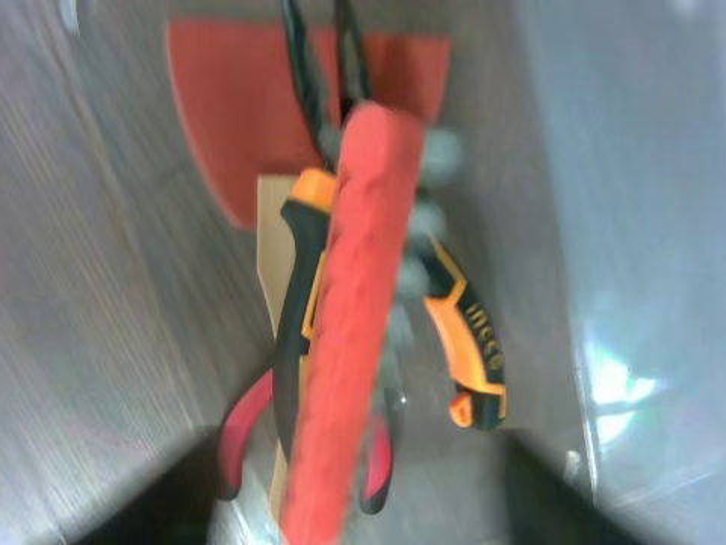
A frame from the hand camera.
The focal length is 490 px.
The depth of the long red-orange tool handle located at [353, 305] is 0.136 m.
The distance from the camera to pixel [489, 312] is 0.210 m.
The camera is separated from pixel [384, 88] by 0.181 m.
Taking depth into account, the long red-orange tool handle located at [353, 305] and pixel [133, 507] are 0.081 m apart.
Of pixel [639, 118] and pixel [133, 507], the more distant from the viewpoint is pixel [639, 118].
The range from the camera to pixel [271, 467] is 0.210 m.
